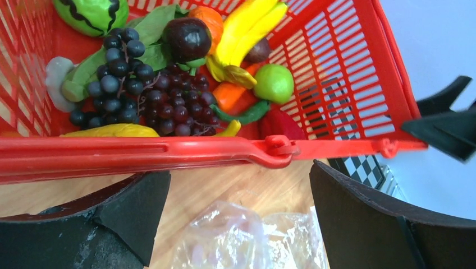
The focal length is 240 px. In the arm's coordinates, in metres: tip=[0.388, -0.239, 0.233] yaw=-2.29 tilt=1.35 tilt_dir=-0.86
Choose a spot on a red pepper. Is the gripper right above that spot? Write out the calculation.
Red pepper: at (277, 123)
Spot straight below the gripper: (239, 165)
Offset right in the image: about 0.168 m
Offset up in the image: about 0.139 m
Image right, in the arm's axes = (cos(yaw), sin(yaw)) = (cos(-2.29), sin(-2.29)) = (-0.659, -0.752)
Image up, in the arm's axes = (-sin(yaw), cos(yaw)) = (0.752, -0.659)
Move = offset right * image right + offset up * image up = 0.168 * (-0.659, -0.752) + 0.139 * (0.752, -0.659) = (-0.006, -0.218) m
Target = tip + move = (0.388, -0.239) + (-0.006, -0.218) = (0.382, -0.457) m
Distance to move = sqrt((-0.006)^2 + (-0.218)^2) = 0.218 m
Lined up (within 0.02 m)? 0.218 >= 0.02, so no
